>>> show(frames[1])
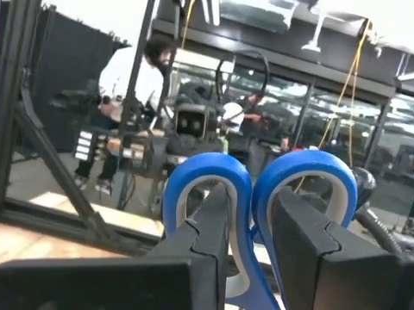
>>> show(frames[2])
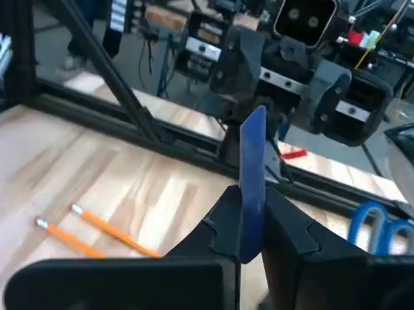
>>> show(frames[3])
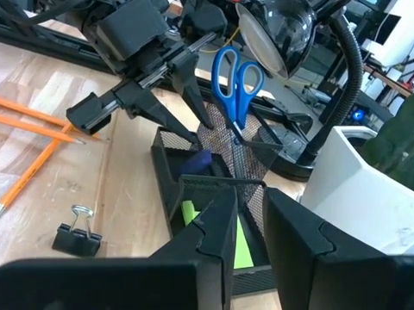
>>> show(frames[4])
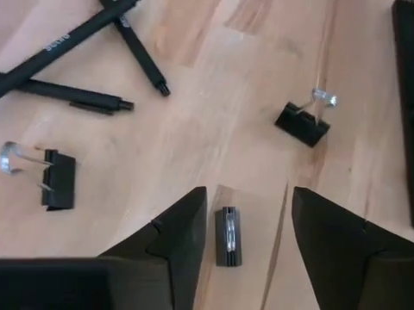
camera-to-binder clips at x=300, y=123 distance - 18.4cm
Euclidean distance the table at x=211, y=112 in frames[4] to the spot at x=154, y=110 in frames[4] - 4.0cm
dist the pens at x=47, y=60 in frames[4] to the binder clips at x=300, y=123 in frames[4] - 17.3cm
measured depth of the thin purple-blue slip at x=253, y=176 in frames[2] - 9.2cm
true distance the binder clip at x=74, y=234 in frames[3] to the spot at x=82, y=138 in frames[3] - 15.2cm
